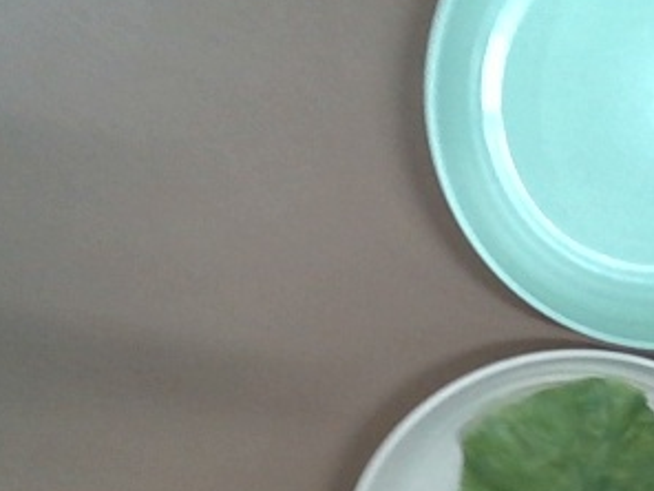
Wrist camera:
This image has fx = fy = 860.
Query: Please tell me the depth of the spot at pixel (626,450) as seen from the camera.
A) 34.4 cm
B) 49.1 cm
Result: A
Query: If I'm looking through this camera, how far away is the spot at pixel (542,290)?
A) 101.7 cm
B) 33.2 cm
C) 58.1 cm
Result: B
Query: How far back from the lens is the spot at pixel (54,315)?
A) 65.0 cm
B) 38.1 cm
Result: B
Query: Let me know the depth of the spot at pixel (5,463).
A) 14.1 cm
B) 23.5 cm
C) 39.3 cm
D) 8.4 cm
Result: C
